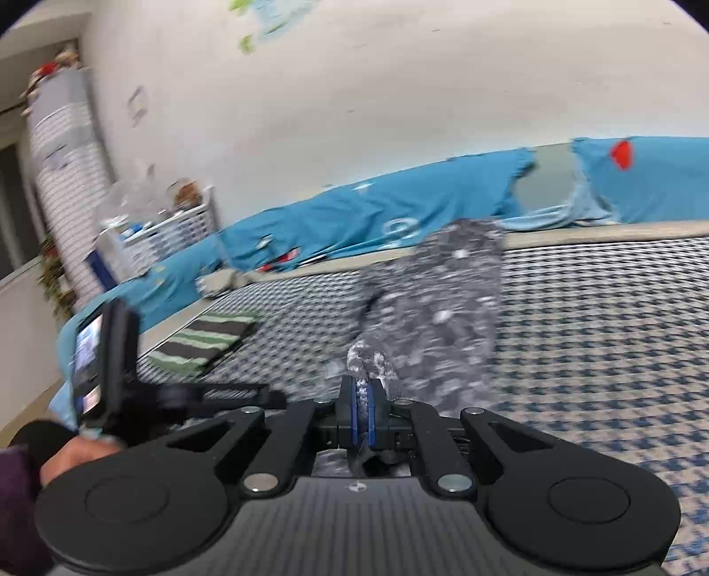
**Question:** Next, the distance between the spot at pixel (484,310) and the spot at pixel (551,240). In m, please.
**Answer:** About 0.267 m.

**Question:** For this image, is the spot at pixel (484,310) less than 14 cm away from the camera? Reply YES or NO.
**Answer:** NO

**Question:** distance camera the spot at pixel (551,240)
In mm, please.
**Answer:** Approximately 477 mm.

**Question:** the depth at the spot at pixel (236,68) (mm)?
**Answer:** The camera is 743 mm from the spot at pixel (236,68).

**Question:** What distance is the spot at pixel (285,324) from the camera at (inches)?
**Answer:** The camera is 22.7 in from the spot at pixel (285,324).

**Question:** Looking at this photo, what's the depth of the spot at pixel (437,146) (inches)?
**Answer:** The depth is 25.1 in.

